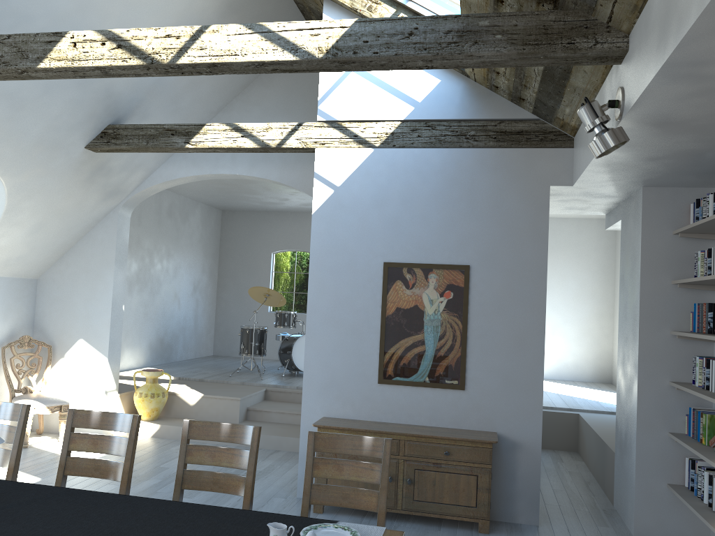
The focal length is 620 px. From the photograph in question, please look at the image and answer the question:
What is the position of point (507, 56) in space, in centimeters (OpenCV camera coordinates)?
(81, -115, 335)

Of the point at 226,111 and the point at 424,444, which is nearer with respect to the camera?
the point at 424,444

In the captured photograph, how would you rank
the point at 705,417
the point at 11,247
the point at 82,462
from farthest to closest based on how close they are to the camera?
the point at 11,247
the point at 705,417
the point at 82,462

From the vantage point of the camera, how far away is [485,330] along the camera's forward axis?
5.17m

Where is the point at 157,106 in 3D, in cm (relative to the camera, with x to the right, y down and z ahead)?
(-203, -164, 629)

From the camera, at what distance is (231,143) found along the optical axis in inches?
226

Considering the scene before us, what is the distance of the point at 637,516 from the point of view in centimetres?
485

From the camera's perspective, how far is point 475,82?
17.5 feet

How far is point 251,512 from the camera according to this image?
2830 millimetres

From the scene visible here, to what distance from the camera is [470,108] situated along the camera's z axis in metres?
5.31

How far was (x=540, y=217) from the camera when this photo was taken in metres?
5.14

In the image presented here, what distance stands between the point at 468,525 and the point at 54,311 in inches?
212

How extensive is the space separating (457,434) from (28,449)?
182 inches

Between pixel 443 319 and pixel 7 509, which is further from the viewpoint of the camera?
pixel 443 319

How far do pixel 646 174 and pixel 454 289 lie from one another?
1.71 meters

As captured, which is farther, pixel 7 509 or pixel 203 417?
pixel 203 417

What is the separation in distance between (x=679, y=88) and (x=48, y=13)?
13.9ft

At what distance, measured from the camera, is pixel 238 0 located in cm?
580

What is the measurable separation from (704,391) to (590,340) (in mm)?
7022

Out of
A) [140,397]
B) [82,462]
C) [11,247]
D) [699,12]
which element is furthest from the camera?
[140,397]

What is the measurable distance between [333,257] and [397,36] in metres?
2.39

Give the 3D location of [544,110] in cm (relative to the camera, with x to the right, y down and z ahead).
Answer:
(150, -126, 496)

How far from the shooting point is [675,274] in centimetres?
491
